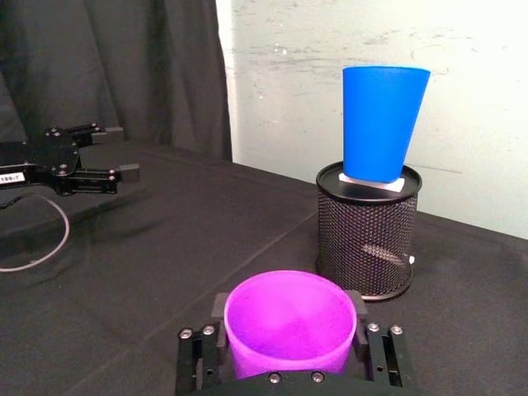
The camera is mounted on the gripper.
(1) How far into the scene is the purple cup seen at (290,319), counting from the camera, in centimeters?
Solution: ~16.6 centimetres.
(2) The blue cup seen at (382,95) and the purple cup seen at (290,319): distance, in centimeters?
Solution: ~16.0 centimetres.
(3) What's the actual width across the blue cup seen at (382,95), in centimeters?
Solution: ~5.0 centimetres.
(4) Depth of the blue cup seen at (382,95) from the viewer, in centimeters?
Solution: ~22.3 centimetres.
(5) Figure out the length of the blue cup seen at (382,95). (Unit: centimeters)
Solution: ~8.3 centimetres.
